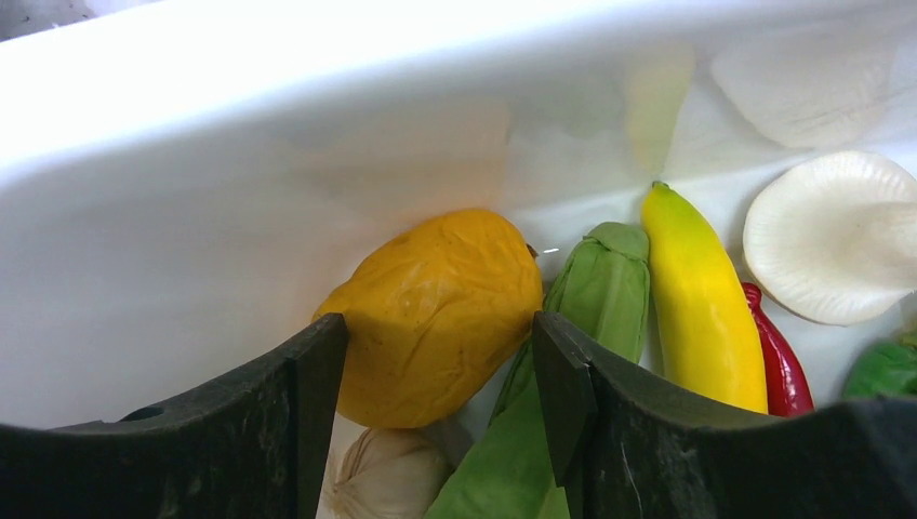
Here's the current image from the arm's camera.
the yellow banana @ 708,332 lateral side:
Right
